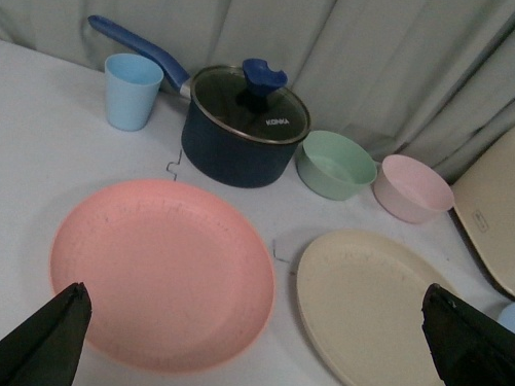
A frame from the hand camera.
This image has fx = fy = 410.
**Question:** how far left-right is the pink plate located at <175, 269> relative to the hand
**Answer:** left 4.5 cm

**Question:** How far does the hand have to reach forward to get level with the pink plate located at <175, 269>?
**Answer:** 26.1 cm

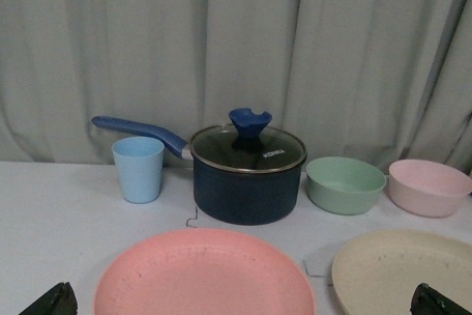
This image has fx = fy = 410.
**Question:** How far does the hand have to reach forward to get level with the pink plate located at <205, 310>?
**Answer:** 24.5 cm

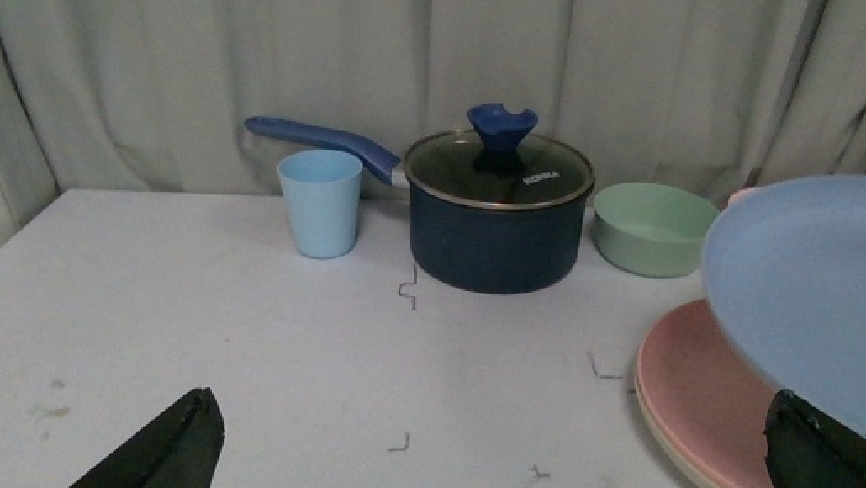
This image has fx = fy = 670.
**Question:** How far does the hand have to reach forward to get level with the light blue plate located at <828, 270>?
**Answer:** 27.2 cm

